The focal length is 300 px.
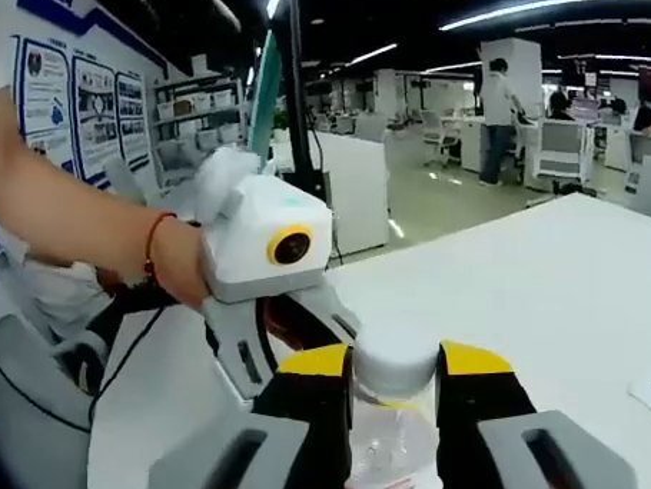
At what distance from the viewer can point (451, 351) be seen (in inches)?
3.85

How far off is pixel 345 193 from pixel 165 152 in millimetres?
3123

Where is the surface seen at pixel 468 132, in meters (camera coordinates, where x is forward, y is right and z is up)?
(3.616, 1.942, 1.545)

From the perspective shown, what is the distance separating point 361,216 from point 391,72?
3.96m

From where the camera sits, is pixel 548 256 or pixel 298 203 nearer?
pixel 298 203

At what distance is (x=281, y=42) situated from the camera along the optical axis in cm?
46.2

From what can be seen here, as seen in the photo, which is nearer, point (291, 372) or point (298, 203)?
point (291, 372)

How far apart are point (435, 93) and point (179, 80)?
4.42 m

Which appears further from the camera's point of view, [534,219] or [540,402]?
[534,219]

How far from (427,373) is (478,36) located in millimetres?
6181

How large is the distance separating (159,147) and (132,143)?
1.757ft

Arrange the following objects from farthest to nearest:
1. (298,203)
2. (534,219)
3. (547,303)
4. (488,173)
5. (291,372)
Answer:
(488,173) > (534,219) > (547,303) > (298,203) > (291,372)

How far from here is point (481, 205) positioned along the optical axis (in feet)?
8.77

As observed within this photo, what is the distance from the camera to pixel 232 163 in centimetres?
16.1

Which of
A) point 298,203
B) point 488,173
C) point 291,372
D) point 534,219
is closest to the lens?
point 291,372

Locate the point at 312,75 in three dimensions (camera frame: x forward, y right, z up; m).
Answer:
(4.958, -0.357, 3.085)

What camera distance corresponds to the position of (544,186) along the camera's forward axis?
2757 millimetres

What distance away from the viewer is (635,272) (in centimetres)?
31.1

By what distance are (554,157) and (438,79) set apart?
3.42 metres

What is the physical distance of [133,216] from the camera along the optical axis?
0.23 m

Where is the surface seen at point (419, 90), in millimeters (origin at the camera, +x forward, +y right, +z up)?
(4707, 1614, 2755)

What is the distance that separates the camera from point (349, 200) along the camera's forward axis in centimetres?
204.3

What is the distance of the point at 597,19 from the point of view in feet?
7.52
